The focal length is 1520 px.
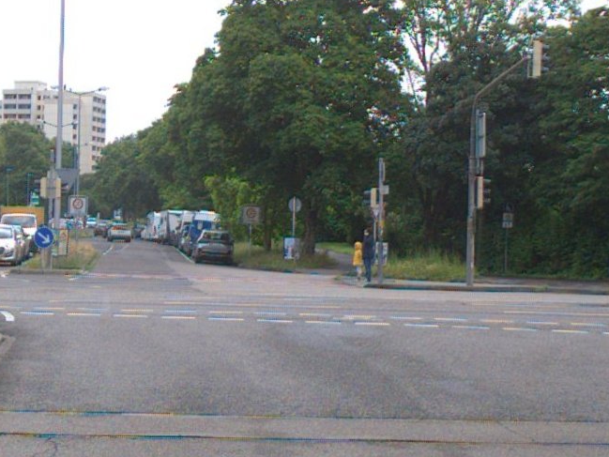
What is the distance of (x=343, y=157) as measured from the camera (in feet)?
216

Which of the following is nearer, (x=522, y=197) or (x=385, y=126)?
(x=522, y=197)

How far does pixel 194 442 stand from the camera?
11.1m

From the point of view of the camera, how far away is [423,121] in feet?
206

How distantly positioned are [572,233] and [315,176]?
11.0m

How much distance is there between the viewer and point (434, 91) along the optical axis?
208 ft

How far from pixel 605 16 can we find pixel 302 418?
161 ft

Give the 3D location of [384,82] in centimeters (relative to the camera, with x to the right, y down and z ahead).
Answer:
(342, -606, 6644)

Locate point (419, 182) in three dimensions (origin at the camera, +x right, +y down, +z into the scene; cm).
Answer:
(530, -205, 7156)

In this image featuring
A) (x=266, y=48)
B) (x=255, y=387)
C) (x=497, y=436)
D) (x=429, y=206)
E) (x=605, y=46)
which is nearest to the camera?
(x=497, y=436)

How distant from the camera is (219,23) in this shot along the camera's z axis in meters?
68.7

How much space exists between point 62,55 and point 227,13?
1956 centimetres

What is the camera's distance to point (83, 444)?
10.8m

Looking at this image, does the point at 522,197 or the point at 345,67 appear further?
the point at 345,67

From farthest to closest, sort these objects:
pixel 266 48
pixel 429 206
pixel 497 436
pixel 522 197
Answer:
pixel 429 206, pixel 266 48, pixel 522 197, pixel 497 436

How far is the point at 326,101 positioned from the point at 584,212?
1234 centimetres

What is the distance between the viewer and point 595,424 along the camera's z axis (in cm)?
1318

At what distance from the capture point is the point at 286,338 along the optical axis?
19258 millimetres

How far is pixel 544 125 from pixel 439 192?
38.2 ft

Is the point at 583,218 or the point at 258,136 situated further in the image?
the point at 258,136

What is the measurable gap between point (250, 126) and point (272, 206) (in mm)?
14650

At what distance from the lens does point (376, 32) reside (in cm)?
6671

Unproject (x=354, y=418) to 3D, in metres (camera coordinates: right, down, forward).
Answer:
(0.42, 1.54, 13.12)
